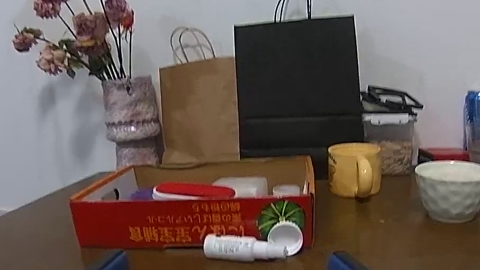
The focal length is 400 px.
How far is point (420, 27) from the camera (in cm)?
76.3
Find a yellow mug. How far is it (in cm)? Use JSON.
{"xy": [353, 162], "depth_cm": 63.4}
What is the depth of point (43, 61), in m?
0.807
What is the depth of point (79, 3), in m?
0.982
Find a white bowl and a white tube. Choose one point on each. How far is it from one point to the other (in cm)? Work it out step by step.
White bowl: at (454, 188), depth ≈ 46.0 cm
White tube: at (241, 249), depth ≈ 44.4 cm
Difference across the image ≈ 28.8 cm
Depth difference = 46.0 - 44.4 = 1.6 cm
Total distance = sqrt(difference across the image^2 + depth difference^2) = sqrt(28.8^2 + 1.6^2) = 28.8 cm
